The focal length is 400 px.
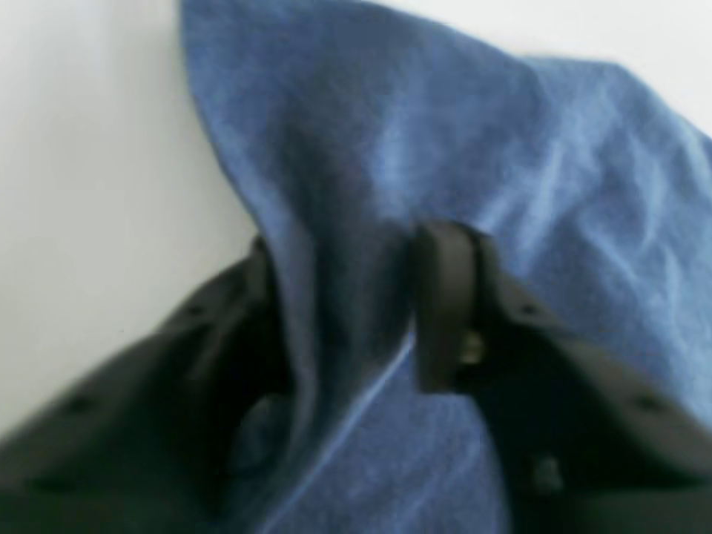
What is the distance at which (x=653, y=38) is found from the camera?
0.156m

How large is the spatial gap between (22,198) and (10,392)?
41mm

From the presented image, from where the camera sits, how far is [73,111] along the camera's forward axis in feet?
0.281

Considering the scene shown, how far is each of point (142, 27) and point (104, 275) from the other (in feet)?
0.180

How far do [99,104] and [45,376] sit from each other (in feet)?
0.194

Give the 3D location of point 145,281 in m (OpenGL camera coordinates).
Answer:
(-0.047, -0.003, -0.092)

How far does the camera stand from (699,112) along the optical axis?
6.71 inches

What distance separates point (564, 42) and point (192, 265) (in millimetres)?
142

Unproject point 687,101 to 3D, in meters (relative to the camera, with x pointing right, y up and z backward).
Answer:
(0.142, 0.071, -0.166)

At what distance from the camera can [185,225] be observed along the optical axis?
9.4cm

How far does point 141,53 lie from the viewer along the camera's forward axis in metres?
0.090

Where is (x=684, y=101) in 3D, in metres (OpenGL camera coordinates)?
(0.139, 0.070, -0.165)

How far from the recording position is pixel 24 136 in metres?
0.083

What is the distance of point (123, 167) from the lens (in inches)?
3.52

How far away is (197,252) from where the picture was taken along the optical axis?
0.095 metres

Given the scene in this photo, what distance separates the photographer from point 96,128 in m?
0.087

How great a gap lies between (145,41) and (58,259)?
51mm
